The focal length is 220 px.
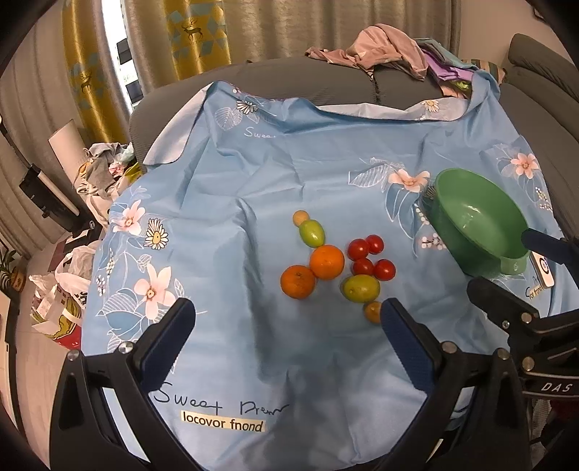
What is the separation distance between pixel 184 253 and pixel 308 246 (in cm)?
19.8

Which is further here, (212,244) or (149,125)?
(149,125)

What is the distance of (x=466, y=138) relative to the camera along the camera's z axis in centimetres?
52.0

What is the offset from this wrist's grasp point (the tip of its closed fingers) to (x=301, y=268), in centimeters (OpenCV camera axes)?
(1.3, 0.3, 13.8)

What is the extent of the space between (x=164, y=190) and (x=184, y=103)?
27.2 cm

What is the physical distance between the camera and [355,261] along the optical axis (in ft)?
0.924

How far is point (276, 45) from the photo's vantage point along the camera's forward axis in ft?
2.365

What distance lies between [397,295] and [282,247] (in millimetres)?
178

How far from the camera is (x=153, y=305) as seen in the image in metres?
0.272

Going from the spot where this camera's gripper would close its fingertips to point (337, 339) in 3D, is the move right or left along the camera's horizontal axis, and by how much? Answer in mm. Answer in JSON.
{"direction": "right", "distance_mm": 54}

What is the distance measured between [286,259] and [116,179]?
0.629 m

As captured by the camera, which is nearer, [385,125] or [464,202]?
[464,202]

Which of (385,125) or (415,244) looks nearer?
(415,244)

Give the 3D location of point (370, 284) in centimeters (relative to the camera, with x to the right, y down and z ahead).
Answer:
(9.6, 5.6, 24.9)

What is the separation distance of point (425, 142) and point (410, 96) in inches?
8.92

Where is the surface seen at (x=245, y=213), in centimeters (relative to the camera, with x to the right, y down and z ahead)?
(-7.3, -3.8, 35.2)

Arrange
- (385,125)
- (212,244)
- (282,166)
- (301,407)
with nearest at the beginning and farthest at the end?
(301,407)
(212,244)
(282,166)
(385,125)

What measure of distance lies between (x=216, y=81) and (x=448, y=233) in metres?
0.608

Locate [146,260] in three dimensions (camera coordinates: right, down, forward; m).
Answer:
(-0.242, 0.039, 0.314)

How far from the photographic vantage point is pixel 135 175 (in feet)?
1.806

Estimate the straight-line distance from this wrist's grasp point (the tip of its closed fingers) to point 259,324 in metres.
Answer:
0.129

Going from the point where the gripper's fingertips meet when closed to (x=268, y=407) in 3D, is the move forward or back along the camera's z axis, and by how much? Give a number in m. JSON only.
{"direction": "forward", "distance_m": 0.041}

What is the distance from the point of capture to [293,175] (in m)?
0.395

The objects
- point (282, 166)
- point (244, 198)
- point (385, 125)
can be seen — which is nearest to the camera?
point (244, 198)

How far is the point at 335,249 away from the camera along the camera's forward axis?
0.279m

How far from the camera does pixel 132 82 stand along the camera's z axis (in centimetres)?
67.0

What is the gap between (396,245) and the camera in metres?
0.312
